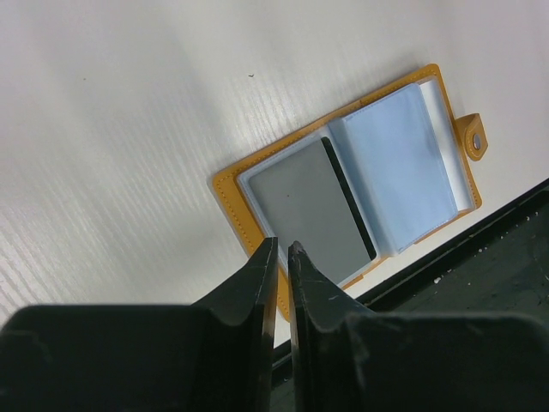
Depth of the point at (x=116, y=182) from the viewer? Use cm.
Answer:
16.6 centimeters
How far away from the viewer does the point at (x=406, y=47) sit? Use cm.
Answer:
21.0 centimeters
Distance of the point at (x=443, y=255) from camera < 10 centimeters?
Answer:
No
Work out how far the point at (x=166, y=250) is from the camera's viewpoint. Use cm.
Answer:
17.9 centimeters
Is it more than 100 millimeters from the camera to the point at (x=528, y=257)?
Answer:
Yes
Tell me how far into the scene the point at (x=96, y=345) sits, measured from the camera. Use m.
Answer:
0.032 meters
